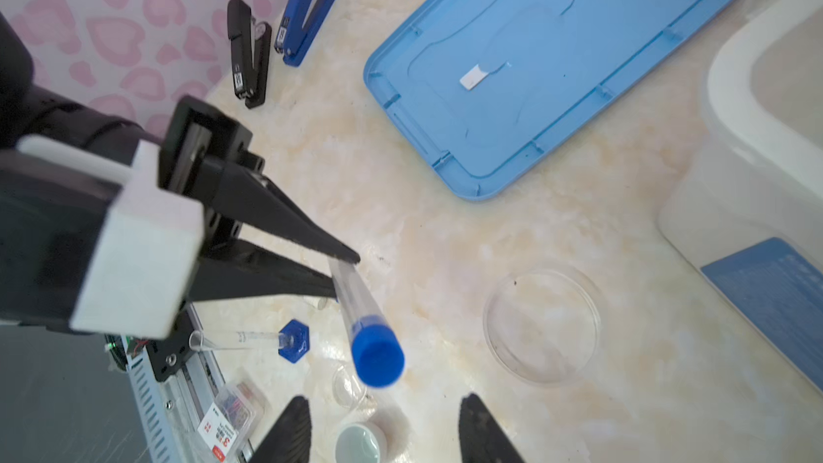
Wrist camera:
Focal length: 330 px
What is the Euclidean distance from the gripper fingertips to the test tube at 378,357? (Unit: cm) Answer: Around 1.5 cm
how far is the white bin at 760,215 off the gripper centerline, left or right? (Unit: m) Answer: 0.186 m right
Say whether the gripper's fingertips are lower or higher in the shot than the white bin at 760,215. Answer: Lower
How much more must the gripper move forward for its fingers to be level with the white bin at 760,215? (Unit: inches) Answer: Around 3.3 in
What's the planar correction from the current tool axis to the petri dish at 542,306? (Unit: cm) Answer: 14.3 cm right; 10.4 cm down
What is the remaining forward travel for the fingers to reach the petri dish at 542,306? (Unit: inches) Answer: Around 6.7 in
